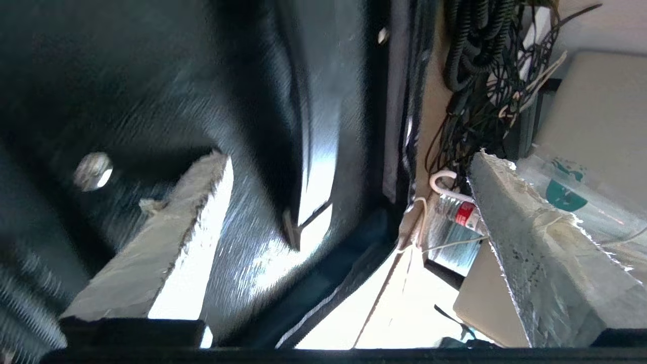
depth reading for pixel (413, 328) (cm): 116.0
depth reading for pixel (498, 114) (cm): 81.1
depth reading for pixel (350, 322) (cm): 75.4
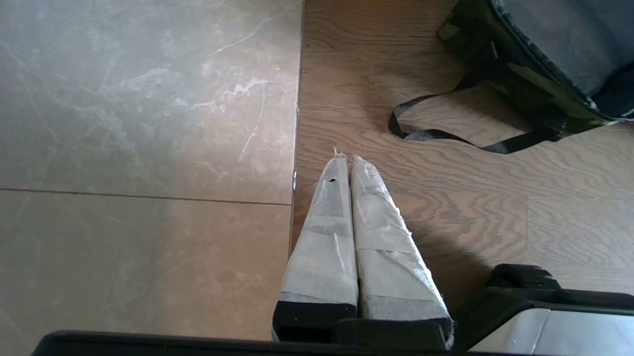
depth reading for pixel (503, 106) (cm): 60.9
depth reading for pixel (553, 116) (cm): 48.4
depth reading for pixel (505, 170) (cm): 60.6
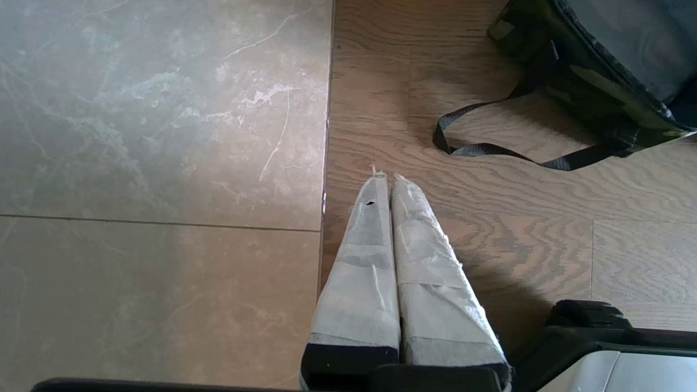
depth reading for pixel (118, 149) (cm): 61.3
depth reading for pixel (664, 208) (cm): 59.5
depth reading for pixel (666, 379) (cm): 33.4
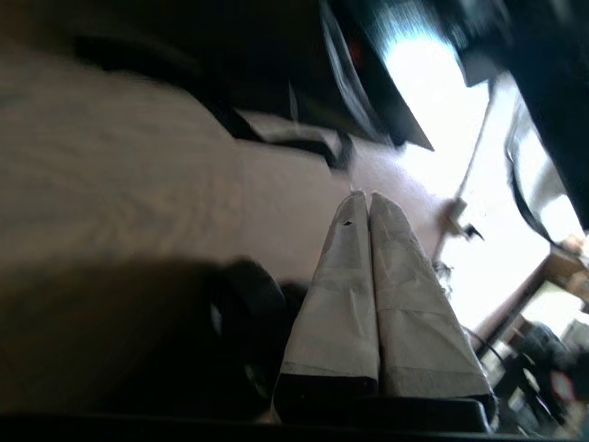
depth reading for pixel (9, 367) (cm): 47.6
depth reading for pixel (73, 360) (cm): 52.7
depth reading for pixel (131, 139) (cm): 45.2
